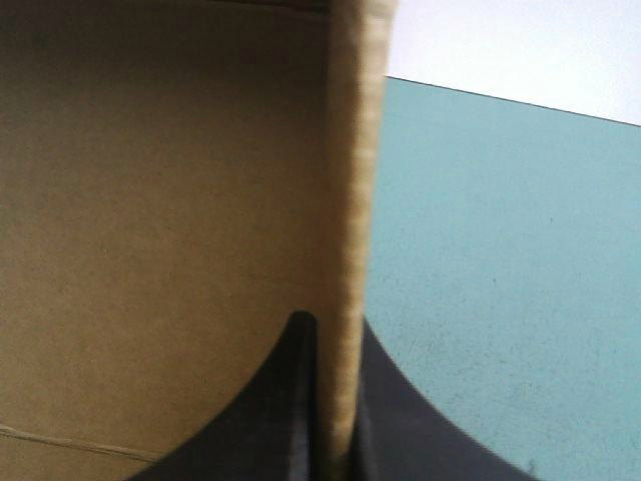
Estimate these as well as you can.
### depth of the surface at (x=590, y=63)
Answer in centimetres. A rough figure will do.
Around 54 cm.

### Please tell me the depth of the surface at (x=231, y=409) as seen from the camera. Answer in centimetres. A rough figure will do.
Around 8 cm.

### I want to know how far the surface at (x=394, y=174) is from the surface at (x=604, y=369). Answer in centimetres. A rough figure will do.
They're about 24 cm apart.

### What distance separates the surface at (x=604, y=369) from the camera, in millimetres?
404 mm from the camera.

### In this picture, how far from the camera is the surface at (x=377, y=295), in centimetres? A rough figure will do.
43 cm, roughly.

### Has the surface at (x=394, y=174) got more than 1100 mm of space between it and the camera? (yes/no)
no

